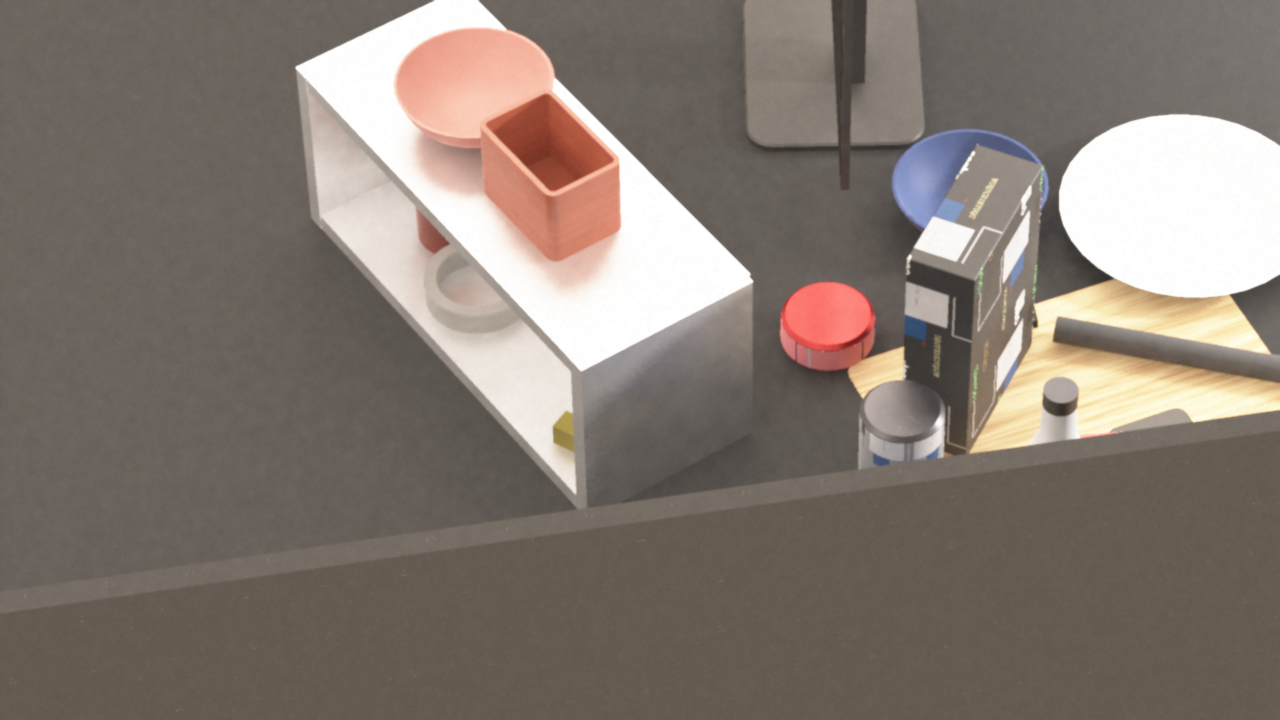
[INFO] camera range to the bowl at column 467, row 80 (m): 4.1
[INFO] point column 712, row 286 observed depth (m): 3.9
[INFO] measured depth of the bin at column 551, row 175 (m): 4.0
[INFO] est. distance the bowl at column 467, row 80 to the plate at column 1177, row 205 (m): 0.7
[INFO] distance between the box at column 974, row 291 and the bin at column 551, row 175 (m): 0.4
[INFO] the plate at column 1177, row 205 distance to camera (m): 4.2
